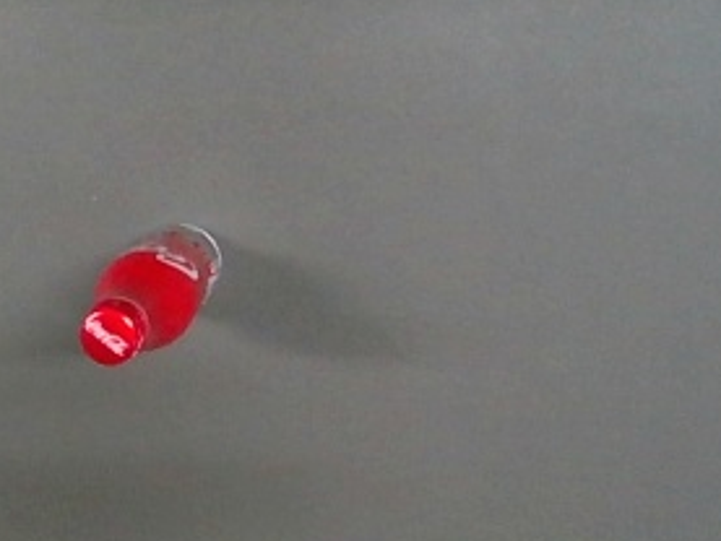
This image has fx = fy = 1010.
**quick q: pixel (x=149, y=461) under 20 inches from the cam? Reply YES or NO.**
NO

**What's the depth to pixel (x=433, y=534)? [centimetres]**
64.9 centimetres

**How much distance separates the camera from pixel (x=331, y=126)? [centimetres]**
60.2 centimetres

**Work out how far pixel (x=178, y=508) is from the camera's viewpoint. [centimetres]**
64.0 centimetres

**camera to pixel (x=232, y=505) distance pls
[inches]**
25.2 inches

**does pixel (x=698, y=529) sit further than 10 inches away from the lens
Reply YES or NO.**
YES

